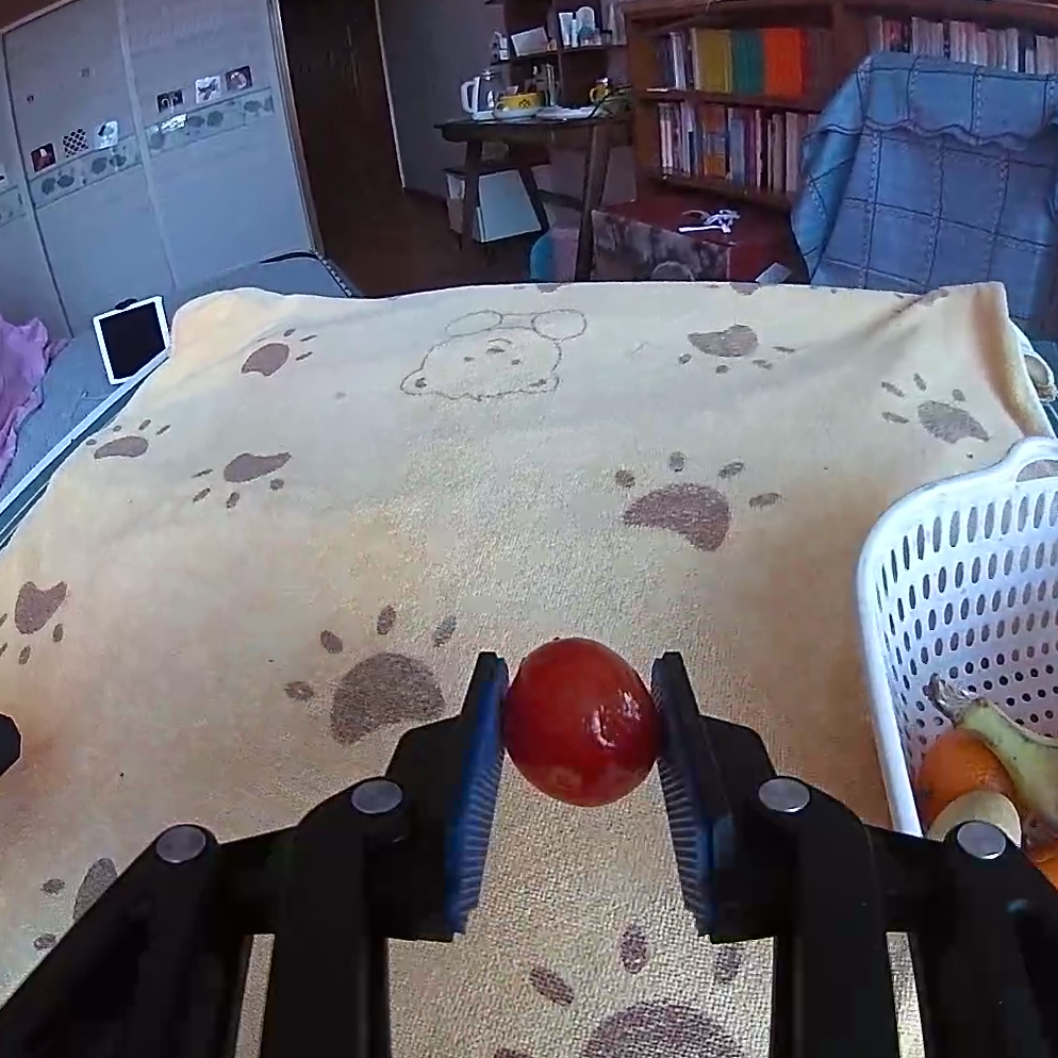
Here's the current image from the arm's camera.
How far do you reckon the white perforated plastic basket located at column 974, row 568 is from the glossy red tomato located at column 578, row 713 in centimetres?
I'd say 16.3 cm.

Let me know the depth of the white perforated plastic basket located at column 974, row 568. (in centimetres)
The camera is 19.5 cm from the white perforated plastic basket located at column 974, row 568.

Estimate the glossy red tomato located at column 578, row 713's real width, not how big it looks in the image. (in centimetres)
My estimate is 2.9 cm.

